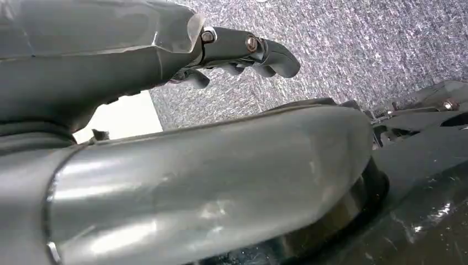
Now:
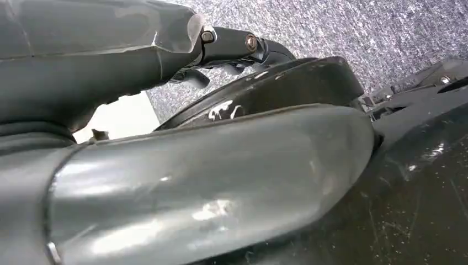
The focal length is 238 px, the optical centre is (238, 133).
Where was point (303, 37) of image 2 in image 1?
[308, 45]
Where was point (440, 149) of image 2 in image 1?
[446, 209]
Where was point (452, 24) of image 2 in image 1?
[458, 46]
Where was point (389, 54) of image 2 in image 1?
[393, 69]
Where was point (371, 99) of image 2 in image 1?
[371, 113]
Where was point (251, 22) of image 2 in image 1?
[258, 25]
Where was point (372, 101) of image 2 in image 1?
[373, 115]
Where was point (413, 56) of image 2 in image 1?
[416, 73]
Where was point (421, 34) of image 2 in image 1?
[427, 53]
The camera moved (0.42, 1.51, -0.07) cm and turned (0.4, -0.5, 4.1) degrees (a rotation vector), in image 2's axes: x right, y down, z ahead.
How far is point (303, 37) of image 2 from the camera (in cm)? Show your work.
Same point in image 1: (308, 45)
Lens distortion: small
Corrected for the turn = (308, 45) rotated by (-0.4, 0.5, -4.1) degrees = (304, 42)
Shift in y = 42 − 37 = 5 px, too small to triangulate
Estimated depth ≈ 76.6 cm
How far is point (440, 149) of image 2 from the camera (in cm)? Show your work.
Same point in image 1: (446, 209)
Lens distortion: small
Corrected for the turn = (446, 209) rotated by (-0.4, 0.5, -4.1) degrees = (455, 196)
Shift in y = 196 − 149 = 47 px
Pixels from centre = 196 − 133 = 63 px
Depth = (focal length × move down − pixels from centre × move ahead) / shift = (238 × 1.51 − 63 × (-0.07)) / 47 = (359.38 − (-4.41)) / 47 = 363.79 / 47 = 7.7 cm
